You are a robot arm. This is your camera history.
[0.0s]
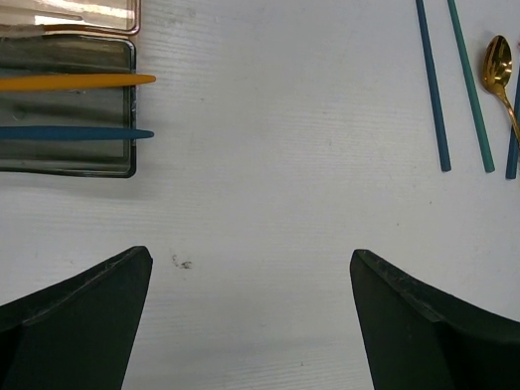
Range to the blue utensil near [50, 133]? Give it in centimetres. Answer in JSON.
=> {"value_cm": 23.6}
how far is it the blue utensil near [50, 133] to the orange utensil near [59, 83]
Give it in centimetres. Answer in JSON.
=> {"value_cm": 3.2}
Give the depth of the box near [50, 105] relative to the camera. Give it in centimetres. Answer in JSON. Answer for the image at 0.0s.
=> {"value_cm": 27.3}
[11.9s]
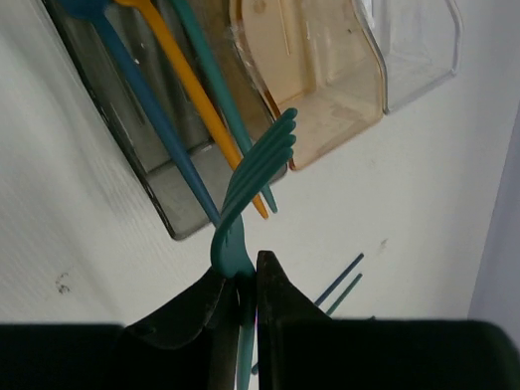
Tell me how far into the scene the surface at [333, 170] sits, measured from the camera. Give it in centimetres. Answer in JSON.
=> {"value_cm": 35.9}
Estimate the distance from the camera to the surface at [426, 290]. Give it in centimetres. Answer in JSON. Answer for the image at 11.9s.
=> {"value_cm": 61.9}
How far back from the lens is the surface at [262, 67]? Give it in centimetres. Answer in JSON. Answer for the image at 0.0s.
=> {"value_cm": 31.0}
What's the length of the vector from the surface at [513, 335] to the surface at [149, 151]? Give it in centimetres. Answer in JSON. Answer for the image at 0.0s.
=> {"value_cm": 26.9}
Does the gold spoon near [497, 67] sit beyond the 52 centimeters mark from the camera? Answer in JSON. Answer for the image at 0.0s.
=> {"value": false}
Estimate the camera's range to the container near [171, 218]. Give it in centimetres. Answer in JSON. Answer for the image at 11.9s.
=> {"value_cm": 20.8}
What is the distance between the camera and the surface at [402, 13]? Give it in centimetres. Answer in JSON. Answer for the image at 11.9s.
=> {"value_cm": 32.0}
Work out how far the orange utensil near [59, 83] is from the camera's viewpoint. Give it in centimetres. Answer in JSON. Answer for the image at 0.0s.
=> {"value_cm": 24.2}
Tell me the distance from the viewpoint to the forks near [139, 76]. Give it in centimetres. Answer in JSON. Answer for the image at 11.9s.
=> {"value_cm": 19.0}
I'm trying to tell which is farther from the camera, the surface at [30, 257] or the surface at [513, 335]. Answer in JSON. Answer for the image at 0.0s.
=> {"value": "surface at [30, 257]"}
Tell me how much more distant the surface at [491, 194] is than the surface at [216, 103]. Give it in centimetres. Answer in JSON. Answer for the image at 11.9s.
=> {"value_cm": 38.2}
